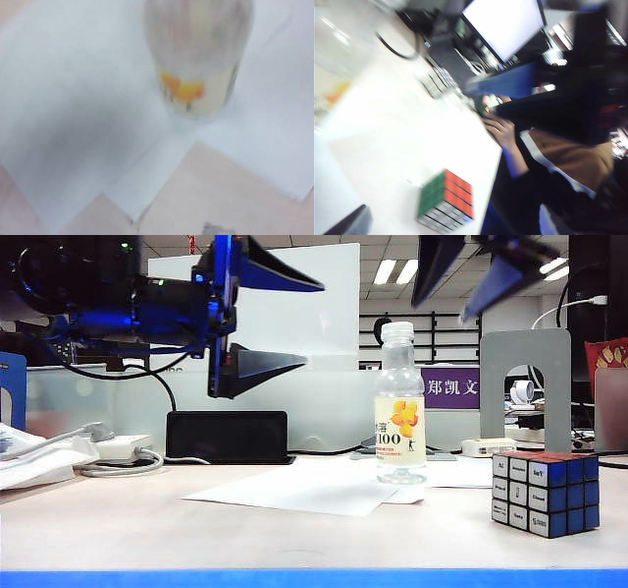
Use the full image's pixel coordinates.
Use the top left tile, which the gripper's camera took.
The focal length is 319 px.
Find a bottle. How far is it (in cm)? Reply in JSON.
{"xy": [198, 31], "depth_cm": 16.6}
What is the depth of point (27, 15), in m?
0.357
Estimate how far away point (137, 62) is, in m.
0.322
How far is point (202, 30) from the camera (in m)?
0.165
